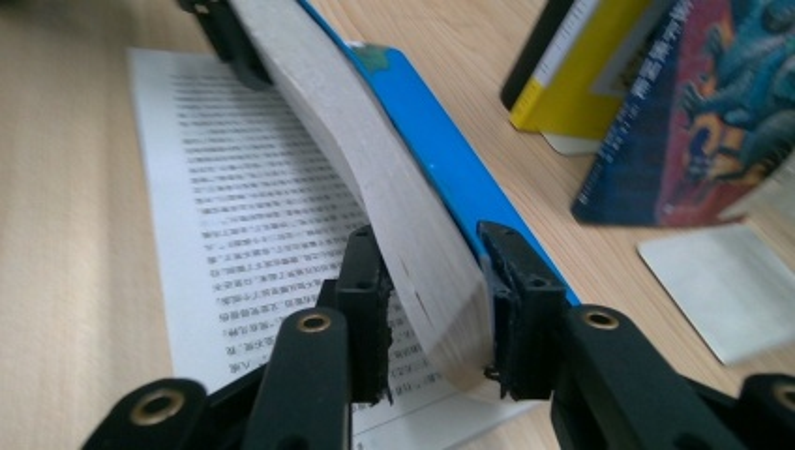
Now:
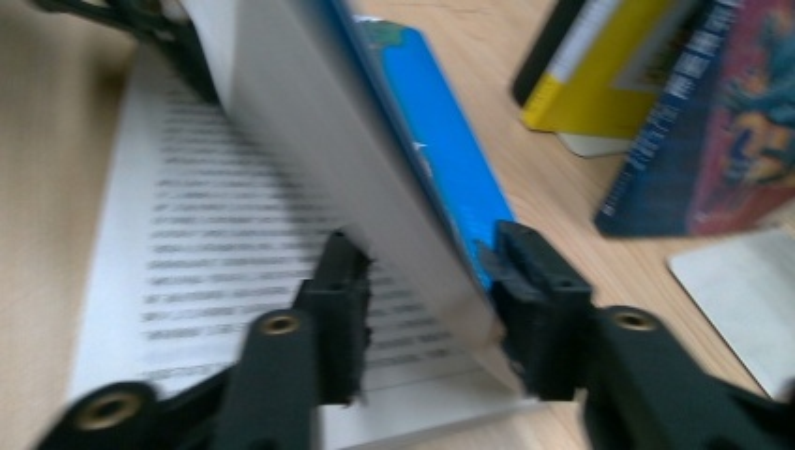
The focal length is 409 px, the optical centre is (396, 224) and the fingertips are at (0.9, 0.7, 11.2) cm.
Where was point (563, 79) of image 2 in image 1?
[545, 84]
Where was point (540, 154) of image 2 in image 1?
[526, 152]
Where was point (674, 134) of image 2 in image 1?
[636, 129]
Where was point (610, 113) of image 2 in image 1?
[589, 116]
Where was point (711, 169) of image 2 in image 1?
[674, 164]
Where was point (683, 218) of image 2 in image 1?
[652, 209]
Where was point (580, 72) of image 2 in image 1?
[560, 77]
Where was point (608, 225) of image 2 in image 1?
[583, 213]
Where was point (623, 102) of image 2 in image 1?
[600, 106]
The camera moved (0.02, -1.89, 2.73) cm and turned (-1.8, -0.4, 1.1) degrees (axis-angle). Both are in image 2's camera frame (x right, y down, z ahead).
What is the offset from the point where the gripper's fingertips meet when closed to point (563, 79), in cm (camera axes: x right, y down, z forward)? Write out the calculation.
Match in image 1: (545, 84)
Lens distortion: small
Corrected for the turn = (545, 84) rotated by (1.8, 0.4, -1.1) degrees = (547, 66)
Parallax in x = 547 − 563 = -16 px
Pixels from centre = 547 − 396 = 151 px
Depth = (focal length × move right − pixels from centre × move ahead) ÷ parallax = (409 × 0.02 − 151 × 2.73) ÷ (-16) = (8.18 − 412.23) ÷ (-16) = -404.05 ÷ (-16) = 25.3 cm
Right of the camera = (x − centre x) × depth ÷ focal length = (563 − 396) × 25.3 ÷ 409 = 10.3 cm
Down from the camera = (y − centre y) × depth ÷ focal length = (79 − 224) × 25.3 ÷ 409 = -9.0 cm
Offset = (right, down, depth) − fingertips = (10.3, -9.0, 25.3) − (0.9, 0.7, 11.2) = (9.4, -9.7, 14.1) cm
Is that point where the fingertips would close? no
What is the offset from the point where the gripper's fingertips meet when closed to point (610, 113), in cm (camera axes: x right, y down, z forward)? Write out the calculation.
Match in image 1: (589, 116)
Lens distortion: small
Corrected for the turn = (589, 116) rotated by (1.8, 0.4, -1.1) degrees = (592, 98)
Parallax in x = 592 − 610 = -18 px
Pixels from centre = 592 − 396 = 196 px
Depth = (focal length × move right − pixels from centre × move ahead) ÷ parallax = (409 × 0.02 − 196 × 2.73) ÷ (-18) = (8.18 − 535.08) ÷ (-18) = -526.9 ÷ (-18) = 29.3 cm
Right of the camera = (x − centre x) × depth ÷ focal length = (610 − 396) × 29.3 ÷ 409 = 15.3 cm
Down from the camera = (y − centre y) × depth ÷ focal length = (113 − 224) × 29.3 ÷ 409 = -8.0 cm
Offset = (right, down, depth) − fingertips = (15.3, -8.0, 29.3) − (0.9, 0.7, 11.2) = (14.4, -8.7, 18.1) cm
Is that point where the fingertips would close? no
